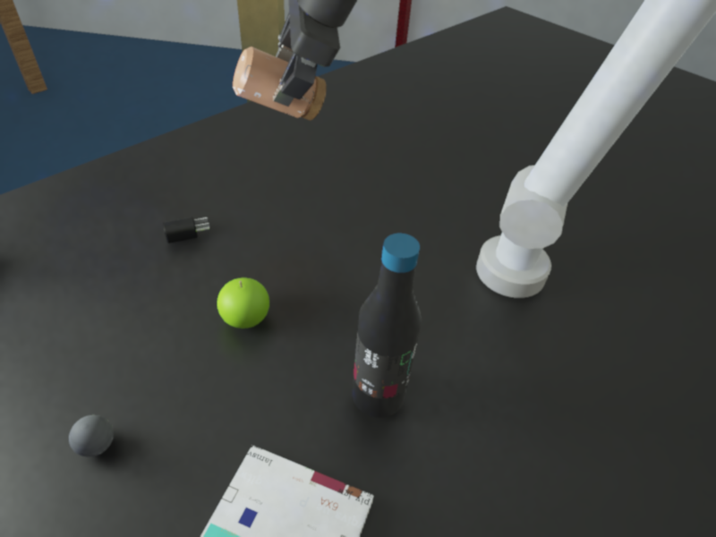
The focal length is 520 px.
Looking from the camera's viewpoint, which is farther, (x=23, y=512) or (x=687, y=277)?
(x=687, y=277)

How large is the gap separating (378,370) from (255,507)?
170 mm

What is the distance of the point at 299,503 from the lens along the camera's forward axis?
493 millimetres

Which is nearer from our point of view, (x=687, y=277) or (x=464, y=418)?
(x=464, y=418)

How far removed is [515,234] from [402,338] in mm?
253

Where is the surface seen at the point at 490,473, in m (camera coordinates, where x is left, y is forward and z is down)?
(-0.136, 0.539, 0.211)

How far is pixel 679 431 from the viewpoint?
58.5 cm

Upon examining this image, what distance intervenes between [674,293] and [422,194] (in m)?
0.393

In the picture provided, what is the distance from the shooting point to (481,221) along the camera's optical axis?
82.5cm

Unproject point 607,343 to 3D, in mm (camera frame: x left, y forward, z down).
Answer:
(-317, 668, 95)

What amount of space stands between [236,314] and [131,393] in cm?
14.2

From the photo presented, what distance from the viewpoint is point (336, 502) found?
0.495 m

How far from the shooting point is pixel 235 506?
0.488 m

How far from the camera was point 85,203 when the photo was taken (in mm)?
801

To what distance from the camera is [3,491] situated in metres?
0.500

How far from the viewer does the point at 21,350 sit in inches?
24.08

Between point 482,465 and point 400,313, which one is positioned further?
point 482,465
